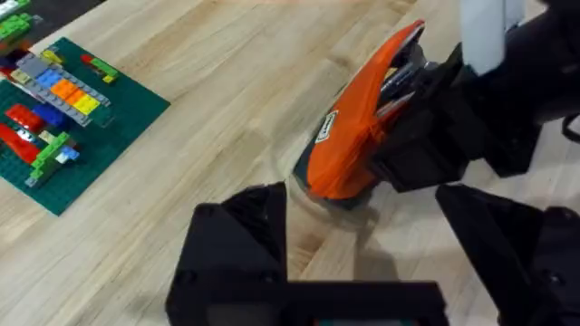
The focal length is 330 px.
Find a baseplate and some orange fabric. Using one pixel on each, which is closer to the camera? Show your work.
Baseplate: pixel (138, 105), depth ≈ 37.2 cm
Orange fabric: pixel (339, 175), depth ≈ 30.0 cm
Comparison: 30.0 < 37.2
Closer: orange fabric
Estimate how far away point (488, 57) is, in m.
0.18
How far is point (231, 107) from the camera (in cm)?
39.0
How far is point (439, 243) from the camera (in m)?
0.35
